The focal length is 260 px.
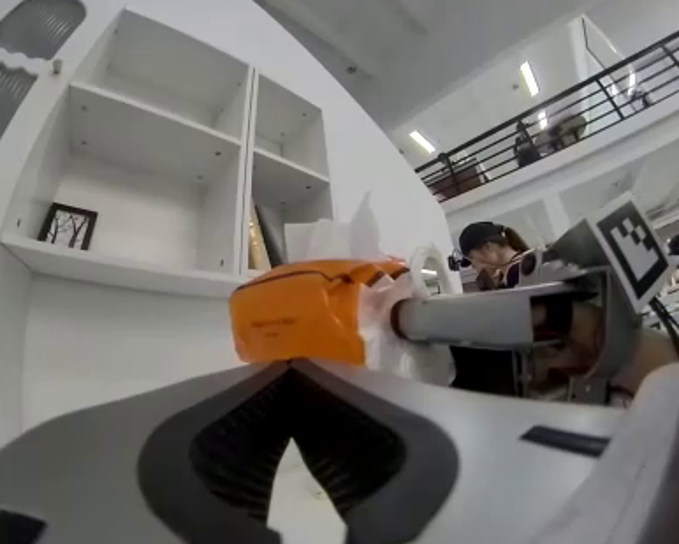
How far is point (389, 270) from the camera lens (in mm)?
163

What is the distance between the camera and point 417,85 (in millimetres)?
4097

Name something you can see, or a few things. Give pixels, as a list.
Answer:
- pack [301,308]

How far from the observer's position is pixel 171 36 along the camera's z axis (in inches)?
16.82

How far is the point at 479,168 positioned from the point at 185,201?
178.26 inches

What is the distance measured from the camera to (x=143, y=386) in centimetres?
48.4

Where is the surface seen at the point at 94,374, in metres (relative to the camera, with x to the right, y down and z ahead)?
(-0.501, 0.245, 0.408)

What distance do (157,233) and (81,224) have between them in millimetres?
187

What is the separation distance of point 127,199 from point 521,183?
4243 millimetres

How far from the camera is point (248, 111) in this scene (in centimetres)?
55.9

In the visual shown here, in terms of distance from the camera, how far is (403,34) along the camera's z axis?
381.3 centimetres

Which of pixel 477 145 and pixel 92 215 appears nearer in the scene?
pixel 92 215

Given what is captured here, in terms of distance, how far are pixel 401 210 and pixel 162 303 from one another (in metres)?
1.437

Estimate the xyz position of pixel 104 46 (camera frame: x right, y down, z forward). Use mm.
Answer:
(-524, -520, 322)

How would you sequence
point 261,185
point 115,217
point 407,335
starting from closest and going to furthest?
point 407,335 < point 115,217 < point 261,185

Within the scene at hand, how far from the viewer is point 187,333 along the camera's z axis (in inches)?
23.00

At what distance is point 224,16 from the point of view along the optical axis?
2.965 feet

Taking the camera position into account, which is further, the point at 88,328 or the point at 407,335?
the point at 88,328
